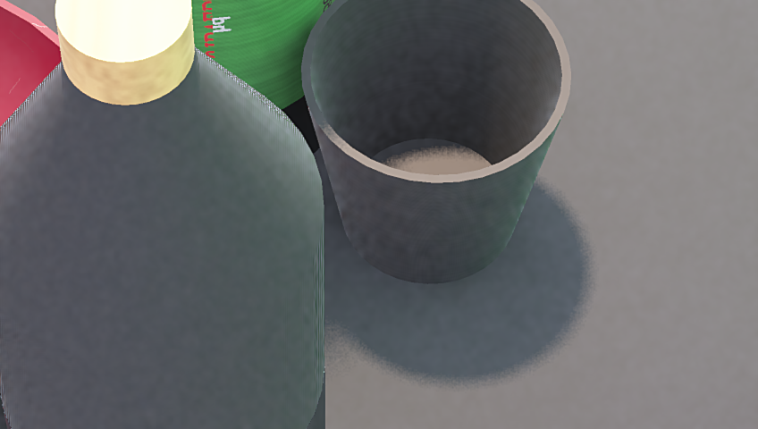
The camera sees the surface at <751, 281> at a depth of 0.909 m.
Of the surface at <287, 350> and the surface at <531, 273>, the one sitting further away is the surface at <531, 273>.
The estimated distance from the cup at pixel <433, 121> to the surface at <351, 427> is 0.121 m.
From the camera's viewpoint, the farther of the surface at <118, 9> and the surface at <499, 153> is the surface at <499, 153>.
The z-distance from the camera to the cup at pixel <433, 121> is 0.929 m.
